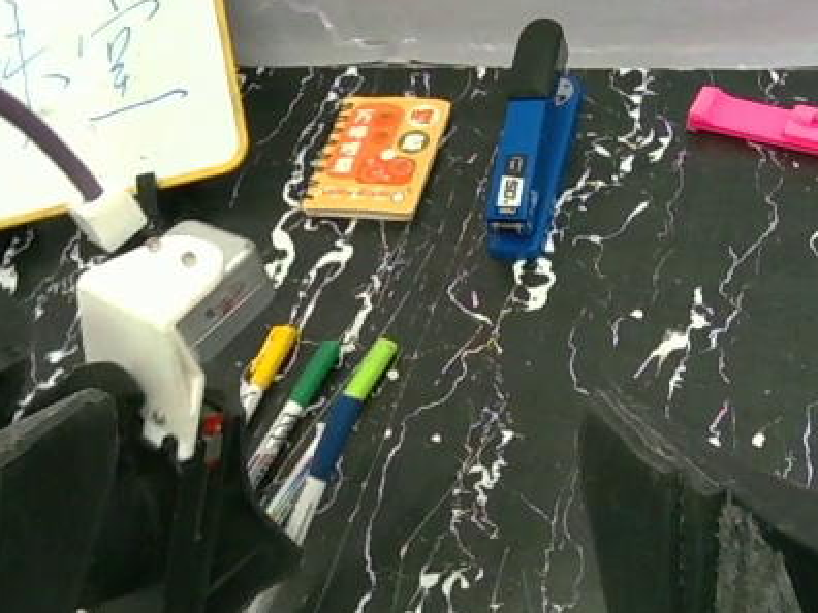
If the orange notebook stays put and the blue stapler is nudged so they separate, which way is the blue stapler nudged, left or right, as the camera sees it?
right
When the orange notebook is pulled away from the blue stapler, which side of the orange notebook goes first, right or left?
left
